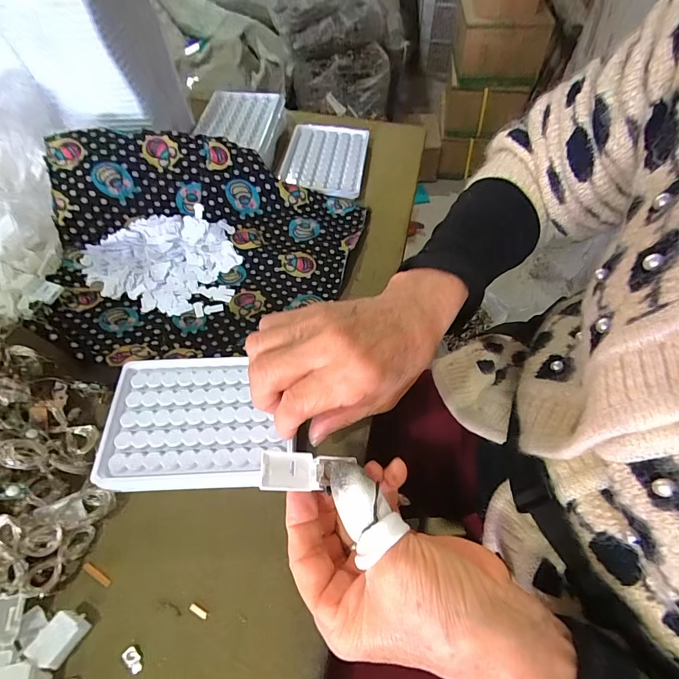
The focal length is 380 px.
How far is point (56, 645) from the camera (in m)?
0.21
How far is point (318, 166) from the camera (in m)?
0.45
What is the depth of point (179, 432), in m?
0.27
